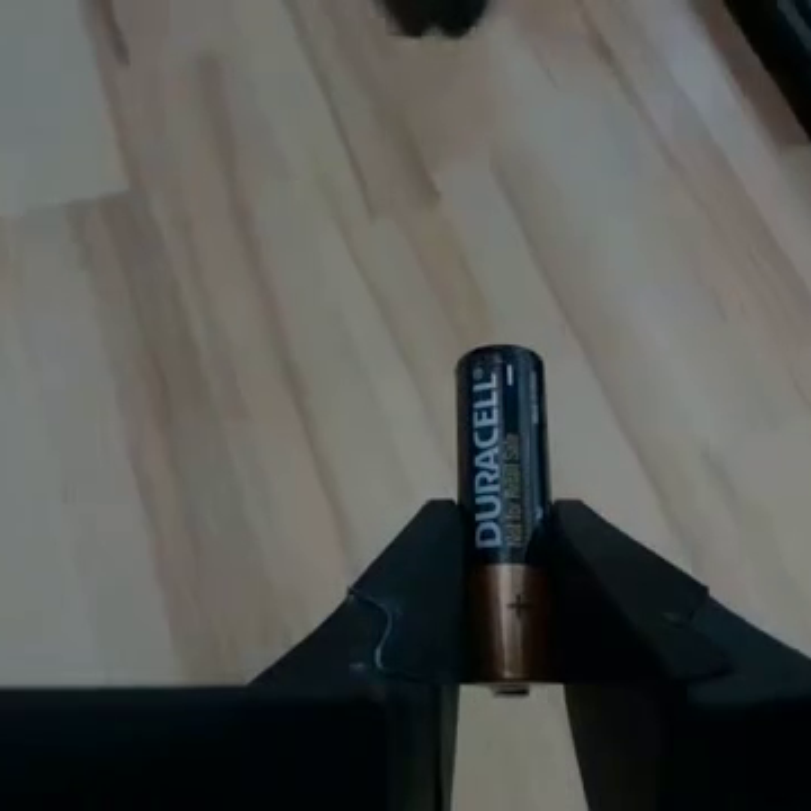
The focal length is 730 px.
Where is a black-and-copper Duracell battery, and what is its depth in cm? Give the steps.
Location: (503, 483)
Opposite edges: (500, 348), (509, 692)
Apparent size = √((509 - 500)² + (692 - 348)²) = 344 px
Real size ≈ 4.8 cm
Distance = focal length × real size / apparent size = 730 × 4.8 / 344 = 10.2 cm
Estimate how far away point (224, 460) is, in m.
0.209
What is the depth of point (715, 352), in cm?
24.8
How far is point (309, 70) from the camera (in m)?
0.261
